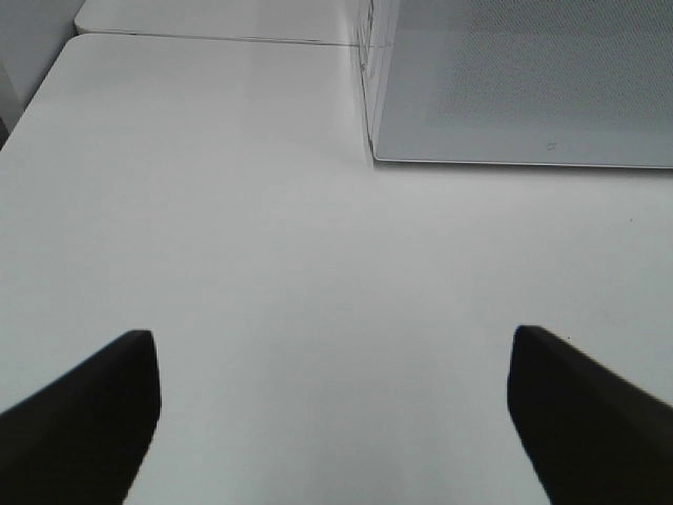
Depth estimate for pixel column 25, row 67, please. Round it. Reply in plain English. Approximately 0.57 metres.
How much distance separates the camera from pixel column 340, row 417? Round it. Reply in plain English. Pixel column 340, row 417 sits about 0.35 metres away.
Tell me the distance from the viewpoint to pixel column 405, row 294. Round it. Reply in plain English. About 0.42 metres from the camera.
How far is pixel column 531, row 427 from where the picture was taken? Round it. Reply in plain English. Pixel column 531, row 427 sits about 0.11 metres away.
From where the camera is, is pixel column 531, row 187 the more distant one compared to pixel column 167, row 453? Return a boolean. true
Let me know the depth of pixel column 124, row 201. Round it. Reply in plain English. 0.47 metres or so.
